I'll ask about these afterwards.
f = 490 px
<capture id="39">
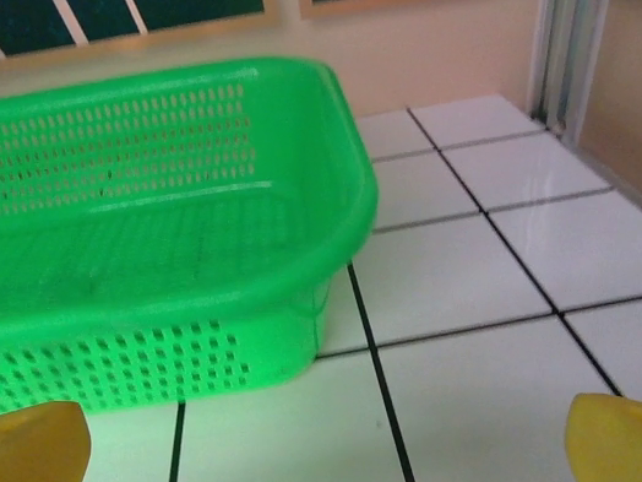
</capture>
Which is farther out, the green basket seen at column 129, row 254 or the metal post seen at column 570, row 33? the metal post
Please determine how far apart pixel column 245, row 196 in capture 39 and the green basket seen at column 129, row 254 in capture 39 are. about 97 mm
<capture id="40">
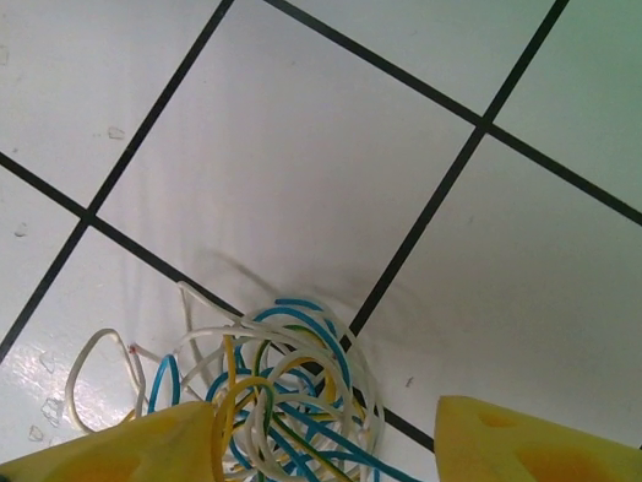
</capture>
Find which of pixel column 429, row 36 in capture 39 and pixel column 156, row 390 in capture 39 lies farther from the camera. pixel column 429, row 36 in capture 39
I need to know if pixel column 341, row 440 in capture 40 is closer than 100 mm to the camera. no
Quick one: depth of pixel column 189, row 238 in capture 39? about 344 mm
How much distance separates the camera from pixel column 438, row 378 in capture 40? about 160 mm
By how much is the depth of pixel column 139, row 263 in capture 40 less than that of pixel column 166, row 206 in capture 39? 214 mm
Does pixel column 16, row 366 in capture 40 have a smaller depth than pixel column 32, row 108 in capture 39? yes
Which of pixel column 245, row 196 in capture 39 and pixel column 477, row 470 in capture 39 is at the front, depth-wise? pixel column 477, row 470 in capture 39
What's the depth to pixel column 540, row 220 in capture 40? about 162 mm
